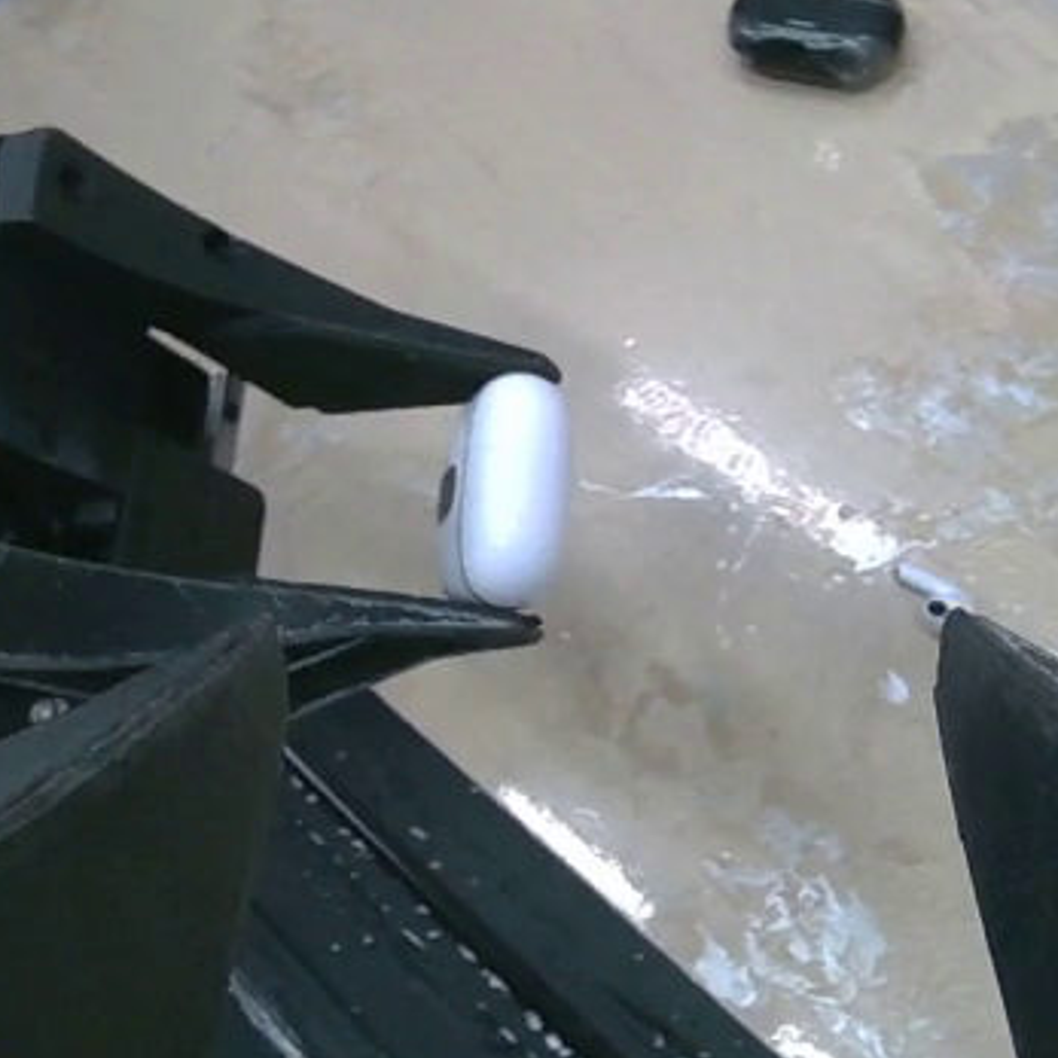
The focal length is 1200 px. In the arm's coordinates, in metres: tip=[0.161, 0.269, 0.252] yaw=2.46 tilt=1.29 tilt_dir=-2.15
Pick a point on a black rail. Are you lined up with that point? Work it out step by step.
Black rail: at (538, 919)
Going straight down, the gripper lands at: (870, 850)
Error right in the image ~ -0.106 m
Error up in the image ~ -0.018 m
Image right, in the arm's axes = (cos(yaw), sin(yaw)) = (cos(2.46), sin(2.46)) = (-0.777, 0.630)
Image up, in the arm's axes = (-sin(yaw), cos(yaw)) = (-0.630, -0.777)
Move = error right * image right + error up * image up = -0.106 * (-0.777, 0.630) + (-0.018) * (-0.630, -0.777) = (0.094, -0.053) m
Target = tip + move = (0.161, 0.269) + (0.094, -0.053) = (0.255, 0.216) m
Distance to move = sqrt(0.094**2 + (-0.053)**2) = 0.108 m
Lined up (within 0.02 m)? 0.108 >= 0.02, so no
